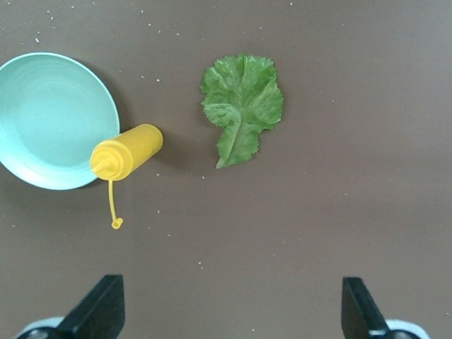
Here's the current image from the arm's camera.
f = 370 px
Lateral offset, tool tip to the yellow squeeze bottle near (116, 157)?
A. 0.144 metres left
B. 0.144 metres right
A
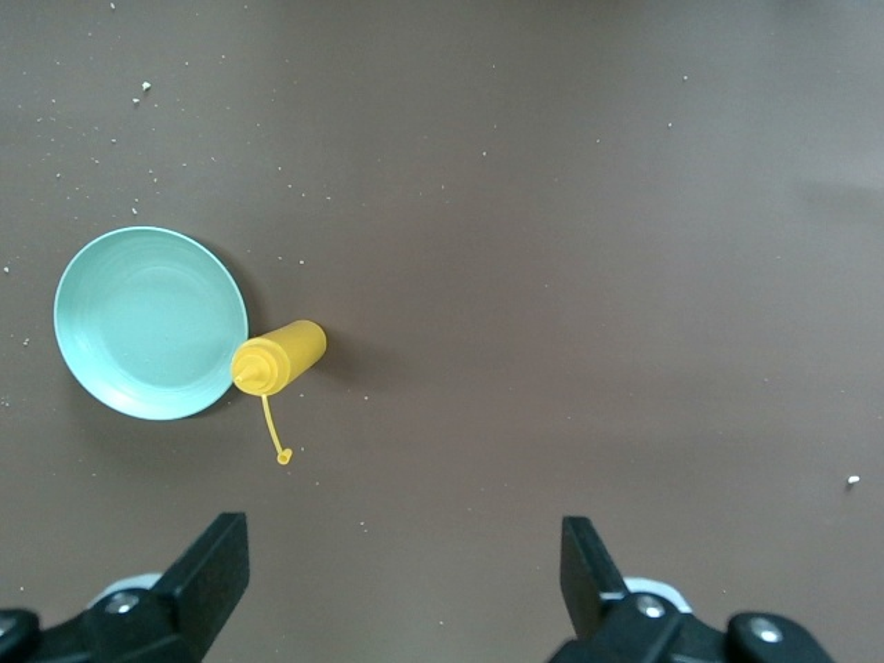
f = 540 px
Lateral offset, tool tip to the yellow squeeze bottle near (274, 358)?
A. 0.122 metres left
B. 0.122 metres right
A
